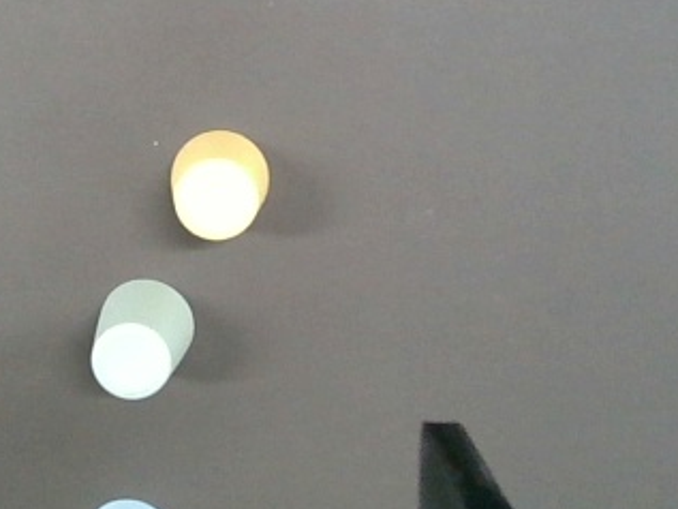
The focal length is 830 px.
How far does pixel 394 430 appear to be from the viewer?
707mm

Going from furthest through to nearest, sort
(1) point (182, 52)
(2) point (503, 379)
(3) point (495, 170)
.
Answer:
(2) point (503, 379) > (3) point (495, 170) > (1) point (182, 52)

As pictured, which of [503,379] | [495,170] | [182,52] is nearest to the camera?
[182,52]

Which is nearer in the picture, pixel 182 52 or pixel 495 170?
pixel 182 52

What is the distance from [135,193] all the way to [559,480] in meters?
0.418

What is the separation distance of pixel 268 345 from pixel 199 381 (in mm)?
64

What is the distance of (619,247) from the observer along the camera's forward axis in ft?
2.262

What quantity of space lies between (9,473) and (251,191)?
1.094 feet

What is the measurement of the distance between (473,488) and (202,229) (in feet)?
1.481

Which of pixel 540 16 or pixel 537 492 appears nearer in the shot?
pixel 540 16

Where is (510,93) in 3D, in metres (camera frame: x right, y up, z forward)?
(0.129, 0.125, 0.649)

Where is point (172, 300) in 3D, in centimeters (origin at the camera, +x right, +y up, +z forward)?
(-13.1, -3.6, 64.6)

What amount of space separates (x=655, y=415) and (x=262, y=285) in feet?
1.102

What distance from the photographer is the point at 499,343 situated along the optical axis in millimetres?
698

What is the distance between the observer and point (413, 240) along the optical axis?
670mm

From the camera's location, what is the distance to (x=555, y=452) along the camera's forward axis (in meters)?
0.726

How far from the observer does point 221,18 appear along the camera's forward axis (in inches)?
24.01

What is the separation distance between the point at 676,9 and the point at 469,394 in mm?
338

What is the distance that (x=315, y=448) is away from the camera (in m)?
0.704

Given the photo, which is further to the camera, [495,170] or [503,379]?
[503,379]

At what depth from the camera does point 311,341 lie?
681 mm

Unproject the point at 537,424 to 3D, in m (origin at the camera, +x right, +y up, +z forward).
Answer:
(0.157, -0.135, 0.719)

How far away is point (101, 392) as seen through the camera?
2.206ft
